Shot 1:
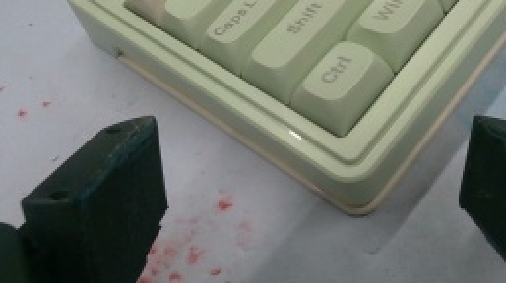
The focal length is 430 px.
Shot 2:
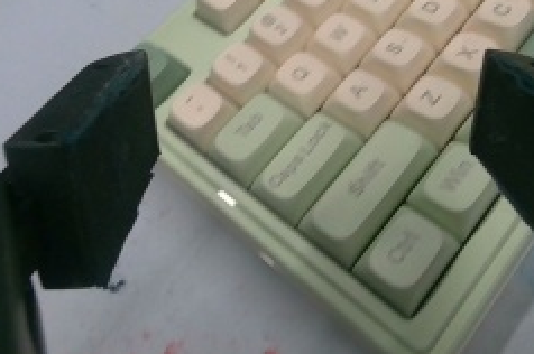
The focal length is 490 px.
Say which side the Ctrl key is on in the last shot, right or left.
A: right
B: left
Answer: A
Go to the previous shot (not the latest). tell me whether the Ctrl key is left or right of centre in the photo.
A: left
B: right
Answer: B
